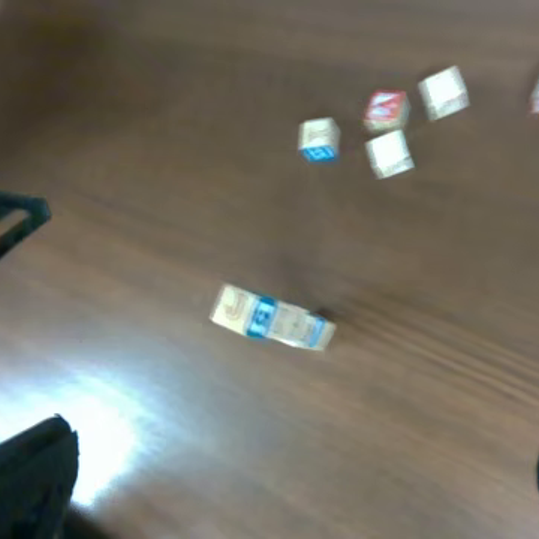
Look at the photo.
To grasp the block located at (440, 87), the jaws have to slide right.
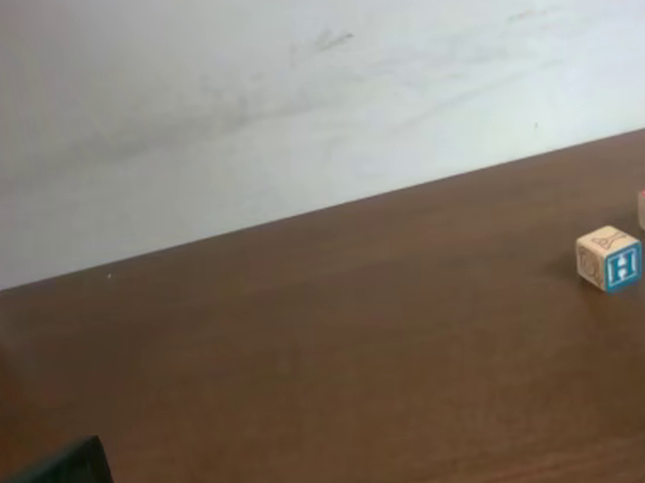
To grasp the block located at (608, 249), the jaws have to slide right.
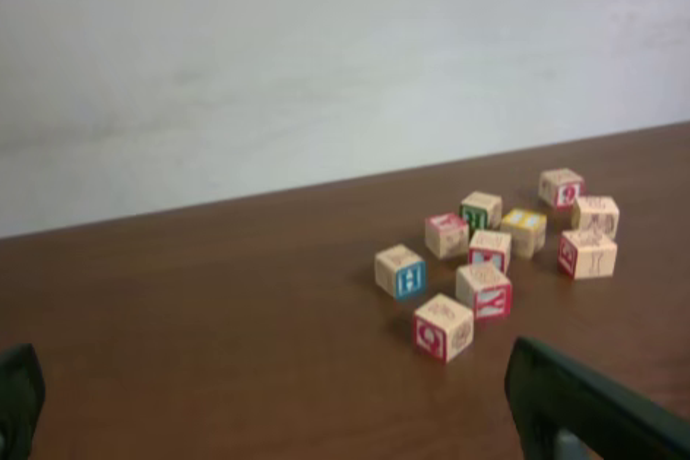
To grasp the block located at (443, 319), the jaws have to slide right.
